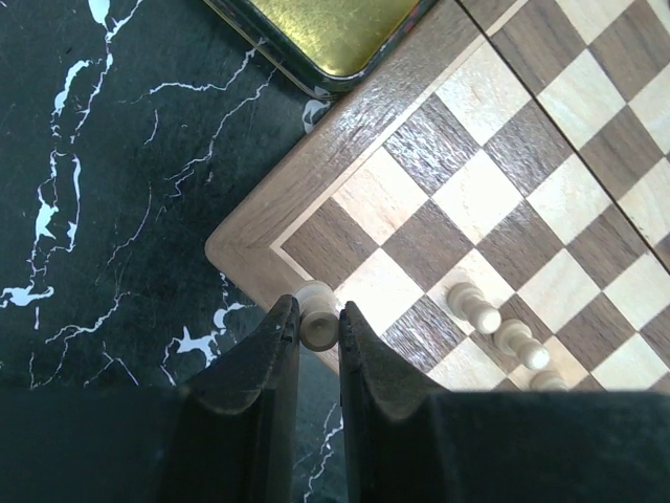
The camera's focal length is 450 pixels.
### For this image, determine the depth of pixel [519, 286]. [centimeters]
20.7 centimeters.

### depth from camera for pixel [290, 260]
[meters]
0.193 meters.

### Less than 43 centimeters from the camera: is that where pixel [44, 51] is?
Yes.

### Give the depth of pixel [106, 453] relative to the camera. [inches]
1.2 inches.

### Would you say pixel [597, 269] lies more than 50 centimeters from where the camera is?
No.

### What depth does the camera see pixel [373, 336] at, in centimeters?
10.8 centimeters.

